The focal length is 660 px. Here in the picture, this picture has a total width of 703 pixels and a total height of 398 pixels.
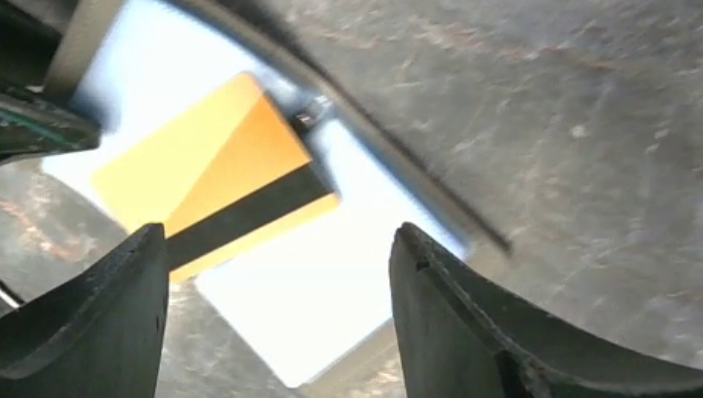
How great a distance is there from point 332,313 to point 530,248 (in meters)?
0.076

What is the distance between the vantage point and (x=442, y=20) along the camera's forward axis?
0.622ft

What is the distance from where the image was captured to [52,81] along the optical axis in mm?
220

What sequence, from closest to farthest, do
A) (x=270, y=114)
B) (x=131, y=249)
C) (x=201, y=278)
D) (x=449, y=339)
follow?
1. (x=449, y=339)
2. (x=131, y=249)
3. (x=270, y=114)
4. (x=201, y=278)

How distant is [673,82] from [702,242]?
0.046 m

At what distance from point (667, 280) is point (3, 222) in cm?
27.6

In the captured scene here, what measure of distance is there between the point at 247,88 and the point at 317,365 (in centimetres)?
11.4

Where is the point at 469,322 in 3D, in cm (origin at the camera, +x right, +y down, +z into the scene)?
(1.6, 1.7, 9.2)

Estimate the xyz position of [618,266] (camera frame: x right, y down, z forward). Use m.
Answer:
(0.078, 0.020, 0.203)

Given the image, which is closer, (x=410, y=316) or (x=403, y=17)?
(x=410, y=316)

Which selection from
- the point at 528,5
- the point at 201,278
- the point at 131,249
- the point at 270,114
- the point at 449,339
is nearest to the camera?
the point at 449,339

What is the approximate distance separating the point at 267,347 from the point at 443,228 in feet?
0.304

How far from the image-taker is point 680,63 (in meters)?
0.174

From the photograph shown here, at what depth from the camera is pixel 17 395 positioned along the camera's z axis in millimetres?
64

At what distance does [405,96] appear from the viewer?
20.3 centimetres

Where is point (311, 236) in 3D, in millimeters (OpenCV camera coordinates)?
(-15, 13, 231)

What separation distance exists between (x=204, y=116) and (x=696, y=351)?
0.549 ft

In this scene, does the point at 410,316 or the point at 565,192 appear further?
the point at 565,192

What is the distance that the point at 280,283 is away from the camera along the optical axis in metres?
0.246

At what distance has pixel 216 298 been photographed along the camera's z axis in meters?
0.259

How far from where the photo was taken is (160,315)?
0.135 meters

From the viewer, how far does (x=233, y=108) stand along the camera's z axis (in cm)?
21.4
